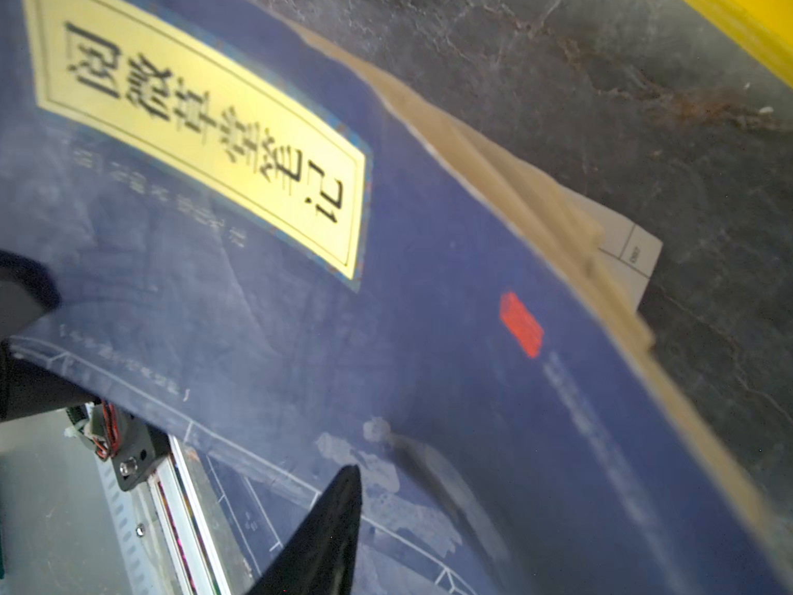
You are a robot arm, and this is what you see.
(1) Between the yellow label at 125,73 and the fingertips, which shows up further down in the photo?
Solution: The fingertips.
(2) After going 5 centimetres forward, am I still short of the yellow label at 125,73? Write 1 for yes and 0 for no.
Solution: 0
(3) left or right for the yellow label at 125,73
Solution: Left.
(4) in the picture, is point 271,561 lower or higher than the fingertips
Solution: Lower.
